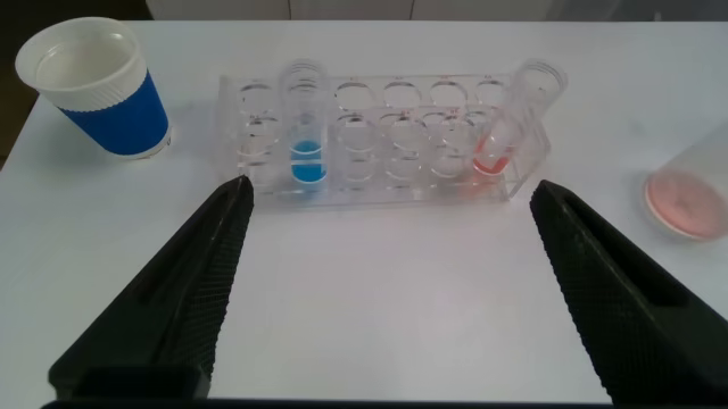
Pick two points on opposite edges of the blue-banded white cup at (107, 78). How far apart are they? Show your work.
Real size ≈ 7.5 cm
Edges: (72, 121), (138, 42)
Apparent size = √((138 - 72)² + (121 - 42)²) = 103 px
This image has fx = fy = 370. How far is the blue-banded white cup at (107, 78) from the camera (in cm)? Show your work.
Depth = focal length · real size / apparent size = 370 · 7.5 / 103 = 26.9 cm
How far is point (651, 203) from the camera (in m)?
0.325
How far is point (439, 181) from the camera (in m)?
0.307
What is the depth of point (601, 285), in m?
0.083
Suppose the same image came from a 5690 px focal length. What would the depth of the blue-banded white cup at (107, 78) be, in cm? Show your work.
Depth = focal length · real size / apparent size = 5690 · 7.5 / 103 = 414.3 cm
